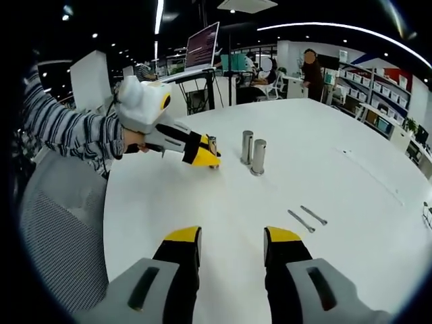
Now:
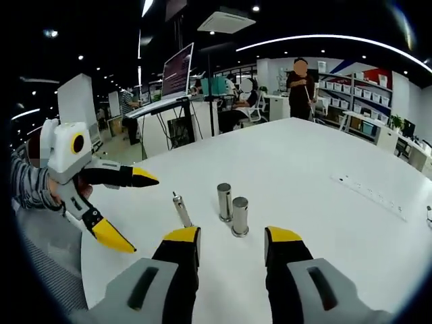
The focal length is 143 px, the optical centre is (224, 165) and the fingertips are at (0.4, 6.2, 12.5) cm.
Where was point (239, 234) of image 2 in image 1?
[256, 173]
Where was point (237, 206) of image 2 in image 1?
[258, 144]
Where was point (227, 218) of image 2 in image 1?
[247, 161]
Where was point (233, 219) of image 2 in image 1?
[252, 161]
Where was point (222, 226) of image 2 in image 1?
[242, 168]
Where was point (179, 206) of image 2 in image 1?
[211, 144]
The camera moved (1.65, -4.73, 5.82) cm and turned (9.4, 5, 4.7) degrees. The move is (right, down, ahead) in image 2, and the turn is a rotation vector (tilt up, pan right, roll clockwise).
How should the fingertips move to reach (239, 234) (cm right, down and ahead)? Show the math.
In image 1: (256, 173)
Lens distortion: too large to triangulate
Depth ≈ 19.2 cm
Right of the camera ≈ 2.2 cm
Down from the camera ≈ 10.2 cm
From the fingertips = (right, down, depth) − fingertips = (2.2, 10.2, 19.2) − (0.4, 6.2, 12.5) = (1.8, 4.0, 6.7) cm
Between the fingers? no
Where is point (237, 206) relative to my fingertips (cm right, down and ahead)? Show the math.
In image 1: (258, 144)
Lens distortion: small
Without the rotation = (258, 144) rotated by (-9.4, -5, -4.7) degrees = (244, 166)
Disparity in y = 166 − 206 = -40 px
Pixels from centre = 166 − 165 = 1 px
Depth = (focal length × move down − pixels from centre × move ahead) ÷ disparity = (143 × (-4.73) − 1 × 5.82) ÷ (-40) = (-676.39 − 5.82) ÷ (-40) = -682.21 ÷ (-40) = 17.1 cm
Right of the camera ≈ 1.6 cm
Down from the camera ≈ 5.1 cm
From the fingertips = (right, down, depth) − fingertips = (1.6, 5.1, 17.1) − (0.4, 6.2, 12.5) = (1.2, -1.1, 4.6) cm
Between the fingers? no
